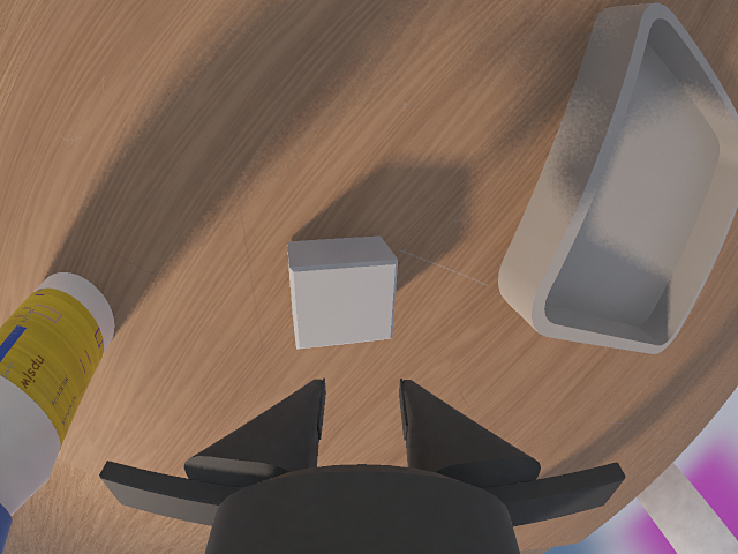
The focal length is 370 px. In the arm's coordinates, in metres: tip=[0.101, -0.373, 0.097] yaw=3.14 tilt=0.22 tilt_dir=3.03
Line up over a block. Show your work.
Block: at (341, 290)
Going straight down, the gripper lands at: (346, 335)
Error right in the image: about -0.001 m
Error up in the image: about 0.019 m
Image right, in the arm's axes = (cos(yaw), sin(yaw)) = (cos(3.14), sin(3.14)) = (-1.000, 0.002)
Image up, in the arm's axes = (-sin(yaw), cos(yaw)) = (-0.002, -1.000)
Move = error right * image right + error up * image up = -0.001 * (-1.000, 0.002) + 0.019 * (-0.002, -1.000) = (0.001, -0.019) m
Goal = tip + move = (0.101, -0.373) + (0.001, -0.019) = (0.102, -0.392) m
Length of the move = sqrt(0.001^2 + (-0.019)^2) = 0.019 m
Already lined up (within 0.02 m)? 0.019 < 0.02, so yes
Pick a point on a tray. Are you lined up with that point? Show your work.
Tray: at (639, 196)
Going straight down, the gripper lands at: (346, 335)
Error right in the image: about 0.179 m
Error up in the image: about 0.046 m
Image right, in the arm's axes = (cos(yaw), sin(yaw)) = (cos(3.14), sin(3.14)) = (-1.000, 0.002)
Image up, in the arm's axes = (-sin(yaw), cos(yaw)) = (-0.002, -1.000)
Move = error right * image right + error up * image up = 0.179 * (-1.000, 0.002) + 0.046 * (-0.002, -1.000) = (-0.179, -0.046) m
Goal = tip + move = (0.101, -0.373) + (-0.179, -0.046) = (-0.078, -0.419) m
Length of the move = sqrt((-0.179)^2 + (-0.046)^2) = 0.185 m
Lined up (within 0.02 m)? 0.185 >= 0.02, so no
